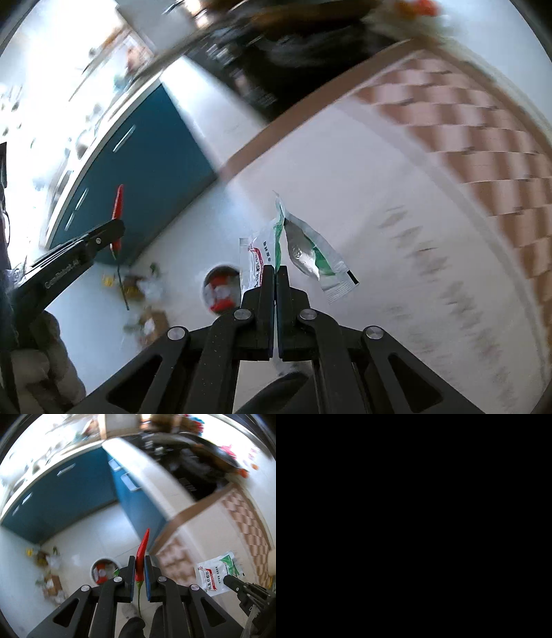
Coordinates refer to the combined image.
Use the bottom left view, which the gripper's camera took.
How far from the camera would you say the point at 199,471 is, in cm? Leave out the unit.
33.8
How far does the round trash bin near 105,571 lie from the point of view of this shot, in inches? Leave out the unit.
29.4
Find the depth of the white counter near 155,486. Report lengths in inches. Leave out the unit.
13.0
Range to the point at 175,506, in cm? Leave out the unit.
29.9
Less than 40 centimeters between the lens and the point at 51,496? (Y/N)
N
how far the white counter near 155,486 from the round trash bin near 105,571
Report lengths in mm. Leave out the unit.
704
